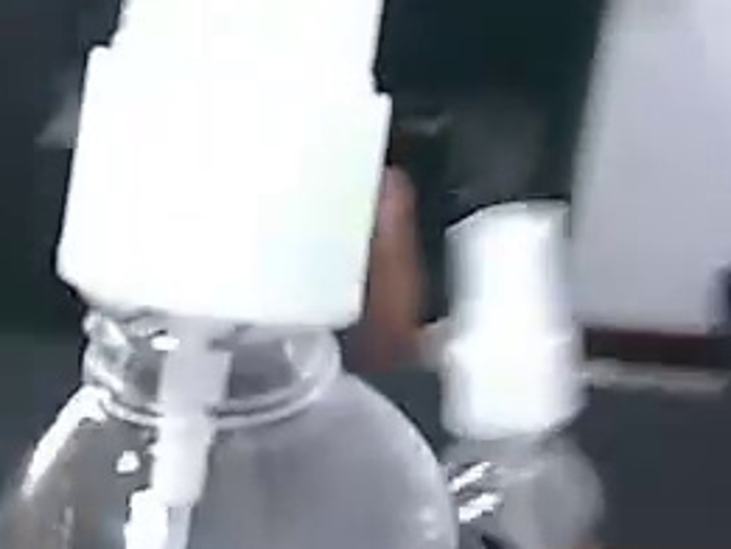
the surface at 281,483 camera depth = 11 centimeters
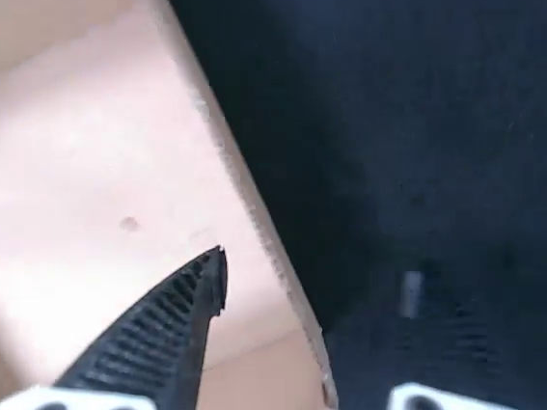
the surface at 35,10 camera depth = 14 centimeters
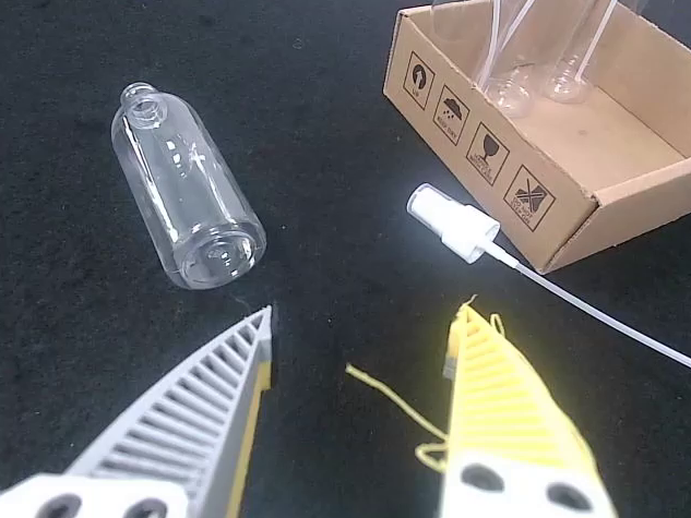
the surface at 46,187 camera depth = 24 centimeters
